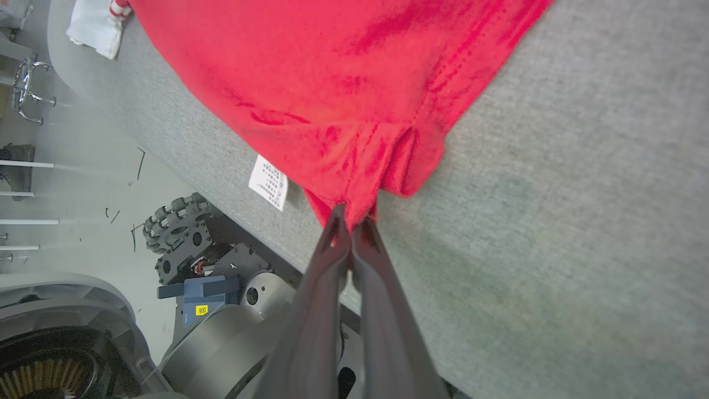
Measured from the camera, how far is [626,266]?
0.083 metres

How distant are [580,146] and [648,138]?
0.058 feet

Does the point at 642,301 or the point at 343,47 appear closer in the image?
the point at 642,301

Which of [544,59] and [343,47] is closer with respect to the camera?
[544,59]

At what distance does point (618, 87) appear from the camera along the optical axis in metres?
0.080

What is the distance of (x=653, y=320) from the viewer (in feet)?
0.262

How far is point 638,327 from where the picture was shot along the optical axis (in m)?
0.082

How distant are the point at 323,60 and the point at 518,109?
84mm

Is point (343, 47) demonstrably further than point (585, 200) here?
Yes

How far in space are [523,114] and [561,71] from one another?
0.056 feet

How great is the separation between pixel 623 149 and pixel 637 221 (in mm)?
23

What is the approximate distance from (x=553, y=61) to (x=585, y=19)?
0.046ft

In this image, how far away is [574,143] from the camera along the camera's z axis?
0.087m

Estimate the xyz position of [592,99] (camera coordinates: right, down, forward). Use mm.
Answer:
(76, -30, 84)

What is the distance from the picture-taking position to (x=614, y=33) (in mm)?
78

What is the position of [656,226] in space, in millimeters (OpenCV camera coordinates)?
(93, 10, 79)

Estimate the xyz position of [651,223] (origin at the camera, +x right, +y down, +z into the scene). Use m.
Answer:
(0.092, 0.009, 0.079)

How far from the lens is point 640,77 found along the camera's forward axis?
0.253 ft

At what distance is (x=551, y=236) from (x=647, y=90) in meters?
0.052

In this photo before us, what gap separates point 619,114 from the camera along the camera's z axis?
81 millimetres

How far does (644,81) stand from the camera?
0.077m
